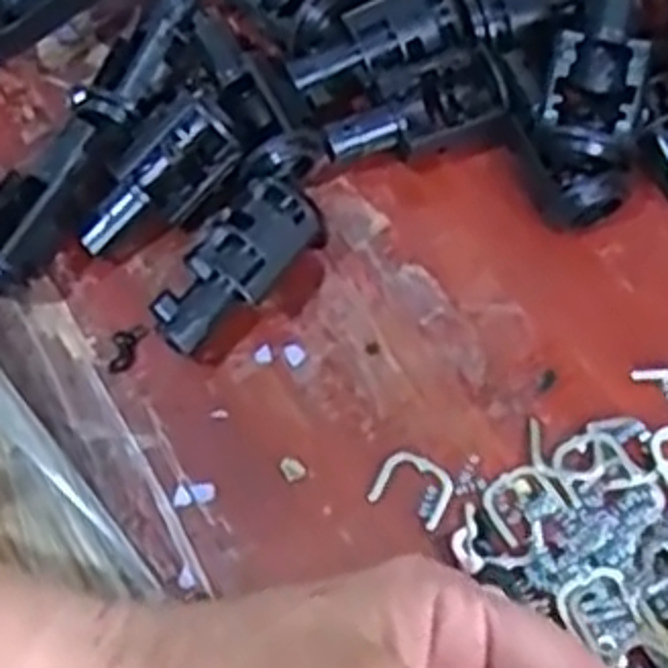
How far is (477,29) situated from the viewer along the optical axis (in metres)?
0.342

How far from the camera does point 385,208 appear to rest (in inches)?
13.52

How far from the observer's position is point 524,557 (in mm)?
305

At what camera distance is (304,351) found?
0.323 metres

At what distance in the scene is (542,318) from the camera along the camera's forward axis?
0.332 metres

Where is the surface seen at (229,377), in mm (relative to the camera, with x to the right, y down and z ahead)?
(-29, 12, 322)

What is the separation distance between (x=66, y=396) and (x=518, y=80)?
156 millimetres

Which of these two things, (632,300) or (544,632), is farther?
(632,300)

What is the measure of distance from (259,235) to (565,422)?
0.095 m

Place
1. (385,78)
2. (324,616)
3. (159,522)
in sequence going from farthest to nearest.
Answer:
(385,78) → (159,522) → (324,616)

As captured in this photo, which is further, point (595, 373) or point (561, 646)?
point (595, 373)

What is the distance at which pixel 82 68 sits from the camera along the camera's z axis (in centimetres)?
35.7

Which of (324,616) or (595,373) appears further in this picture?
(595,373)

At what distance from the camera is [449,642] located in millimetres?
245

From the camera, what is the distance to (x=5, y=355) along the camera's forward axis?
1.055 ft

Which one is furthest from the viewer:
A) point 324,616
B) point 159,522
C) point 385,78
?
point 385,78

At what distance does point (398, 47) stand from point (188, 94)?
65mm

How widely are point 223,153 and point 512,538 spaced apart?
0.130 m

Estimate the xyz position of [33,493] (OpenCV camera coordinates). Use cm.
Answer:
(-7.5, 4.0, 29.2)

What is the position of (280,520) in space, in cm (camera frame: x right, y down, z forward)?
(-1.4, 4.8, 30.9)

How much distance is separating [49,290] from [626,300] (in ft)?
0.525

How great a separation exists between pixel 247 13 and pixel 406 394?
0.126 m

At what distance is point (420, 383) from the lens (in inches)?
12.68
